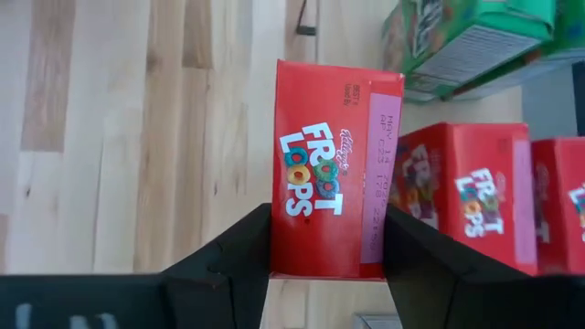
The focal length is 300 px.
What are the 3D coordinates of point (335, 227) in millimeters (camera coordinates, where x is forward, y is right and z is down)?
(90, 13, 18)

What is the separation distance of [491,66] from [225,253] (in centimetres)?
19.1

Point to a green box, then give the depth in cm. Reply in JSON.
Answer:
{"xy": [462, 41], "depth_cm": 15.6}

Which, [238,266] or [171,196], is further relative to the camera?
[171,196]

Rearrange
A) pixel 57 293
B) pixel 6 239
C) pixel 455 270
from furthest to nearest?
pixel 6 239
pixel 455 270
pixel 57 293

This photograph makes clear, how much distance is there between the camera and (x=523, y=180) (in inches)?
5.10

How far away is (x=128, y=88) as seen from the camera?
369mm

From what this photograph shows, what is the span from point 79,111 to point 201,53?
0.542 feet

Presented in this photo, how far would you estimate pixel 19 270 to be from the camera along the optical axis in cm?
33.6

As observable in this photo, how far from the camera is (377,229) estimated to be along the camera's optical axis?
9.2 centimetres

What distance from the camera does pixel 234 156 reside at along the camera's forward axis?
0.38 meters

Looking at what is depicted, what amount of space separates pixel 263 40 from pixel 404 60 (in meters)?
0.24

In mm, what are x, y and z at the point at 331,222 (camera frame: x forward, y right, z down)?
(90, 11, 17)

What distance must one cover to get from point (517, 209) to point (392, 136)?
0.08 m

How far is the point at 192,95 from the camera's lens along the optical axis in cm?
38.0

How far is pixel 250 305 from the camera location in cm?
7.5

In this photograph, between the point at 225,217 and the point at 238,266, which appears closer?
the point at 238,266

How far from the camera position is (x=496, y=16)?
13.9cm
